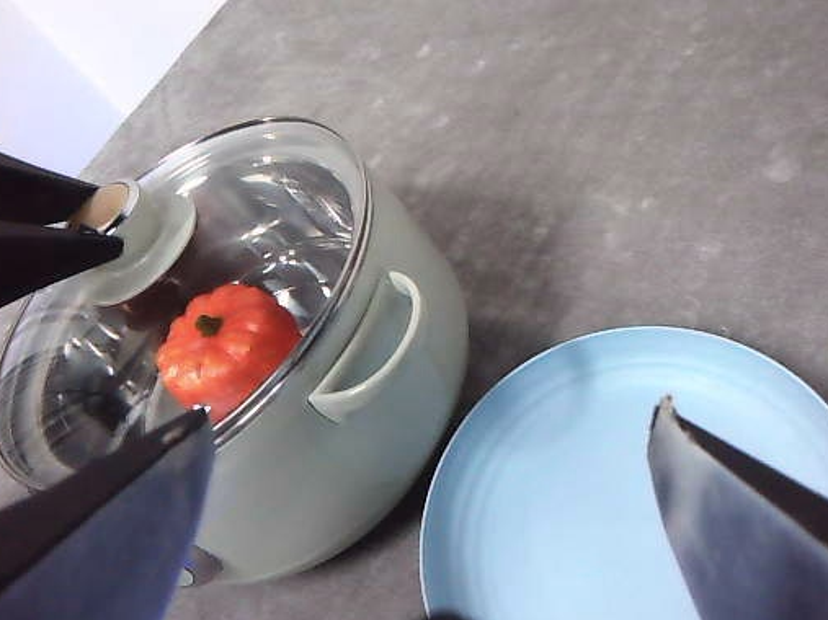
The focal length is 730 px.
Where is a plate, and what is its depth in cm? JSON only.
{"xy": [616, 496], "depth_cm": 35.6}
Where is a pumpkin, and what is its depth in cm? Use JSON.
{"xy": [229, 348], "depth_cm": 39.5}
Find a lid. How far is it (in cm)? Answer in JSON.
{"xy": [271, 206], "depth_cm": 47.0}
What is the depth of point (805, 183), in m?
0.412
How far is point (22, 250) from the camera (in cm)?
31.3
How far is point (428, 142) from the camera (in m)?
0.602
